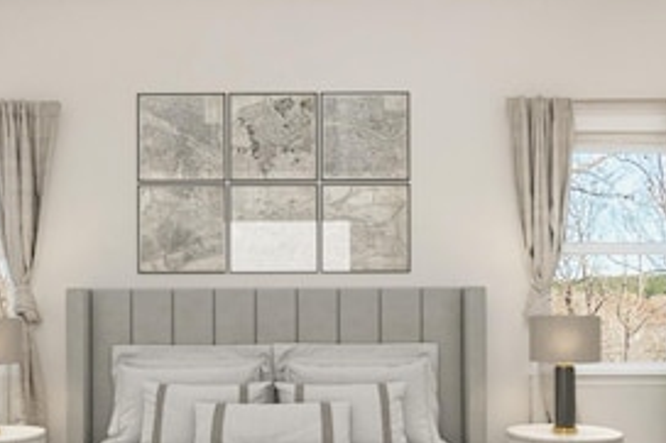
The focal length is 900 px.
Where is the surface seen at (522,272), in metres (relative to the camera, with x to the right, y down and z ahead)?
(1.01, 0.28, 4.88)

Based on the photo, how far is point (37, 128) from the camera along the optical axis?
4.77 metres

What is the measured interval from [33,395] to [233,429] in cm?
150

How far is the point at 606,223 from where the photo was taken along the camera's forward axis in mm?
5072

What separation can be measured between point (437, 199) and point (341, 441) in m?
1.67

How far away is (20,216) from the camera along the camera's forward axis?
15.5 feet

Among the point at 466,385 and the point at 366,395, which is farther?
the point at 466,385

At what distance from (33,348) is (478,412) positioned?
2349 mm

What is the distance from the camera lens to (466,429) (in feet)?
15.0

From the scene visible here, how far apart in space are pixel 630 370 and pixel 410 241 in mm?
1391

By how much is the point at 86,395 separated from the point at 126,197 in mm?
1075

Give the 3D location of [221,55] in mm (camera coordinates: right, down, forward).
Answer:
(-600, -880, 4925)

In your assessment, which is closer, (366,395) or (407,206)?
(366,395)

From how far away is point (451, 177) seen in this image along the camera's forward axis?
4912 mm

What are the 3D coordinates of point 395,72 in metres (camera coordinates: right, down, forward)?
(0.33, -0.79, 4.95)

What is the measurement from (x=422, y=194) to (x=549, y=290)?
2.76ft

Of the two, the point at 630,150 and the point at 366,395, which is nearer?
the point at 366,395

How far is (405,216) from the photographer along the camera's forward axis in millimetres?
4877

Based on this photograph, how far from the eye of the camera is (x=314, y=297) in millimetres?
4671

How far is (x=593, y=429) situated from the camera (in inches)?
172

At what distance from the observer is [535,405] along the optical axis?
4.77 metres
